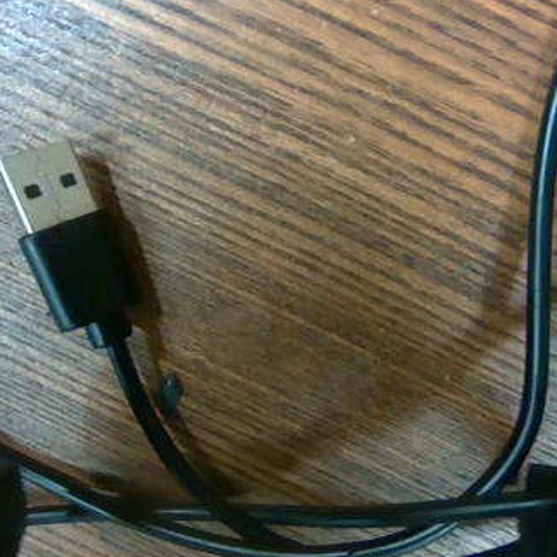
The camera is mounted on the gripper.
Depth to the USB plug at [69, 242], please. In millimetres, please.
I'd estimate 91 millimetres.
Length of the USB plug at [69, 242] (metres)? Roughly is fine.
Somewhere around 0.03 metres.
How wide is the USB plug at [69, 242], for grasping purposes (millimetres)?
Just about 15 millimetres.
